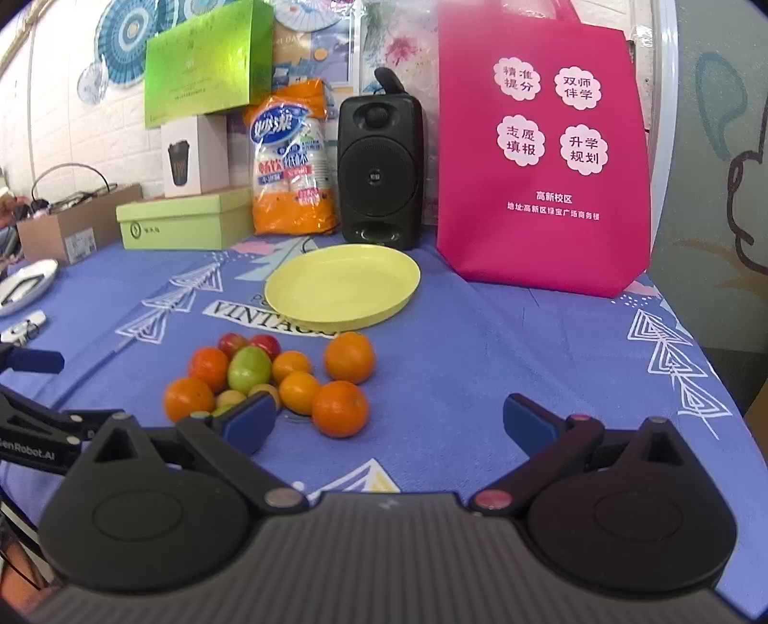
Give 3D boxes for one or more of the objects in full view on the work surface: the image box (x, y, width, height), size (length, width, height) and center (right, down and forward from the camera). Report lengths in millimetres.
- orange fruit: [312, 381, 57, 57]; [37, 31, 32]; [-30, 72, 243] mm

